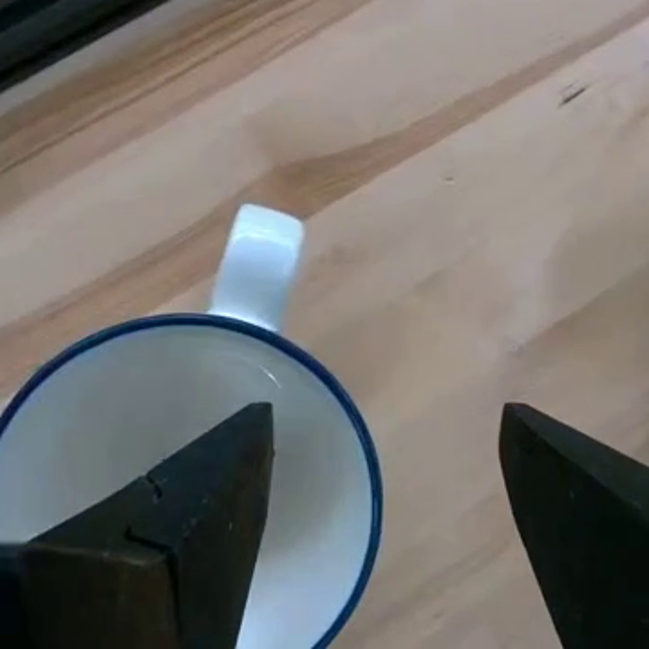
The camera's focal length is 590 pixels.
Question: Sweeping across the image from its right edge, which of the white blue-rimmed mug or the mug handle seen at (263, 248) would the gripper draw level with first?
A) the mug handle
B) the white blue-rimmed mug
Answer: A

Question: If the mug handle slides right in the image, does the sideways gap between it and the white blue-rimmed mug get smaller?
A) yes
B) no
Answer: B

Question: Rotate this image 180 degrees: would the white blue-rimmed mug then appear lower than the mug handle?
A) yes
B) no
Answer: B

